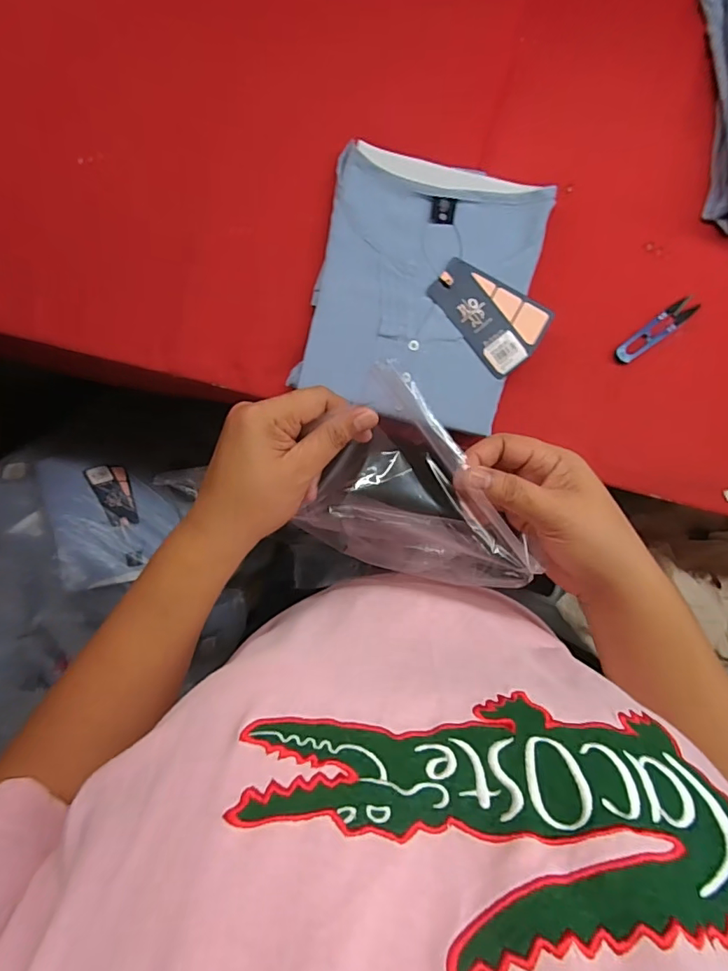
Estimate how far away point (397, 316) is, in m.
0.50
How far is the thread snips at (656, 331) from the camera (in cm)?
53.2
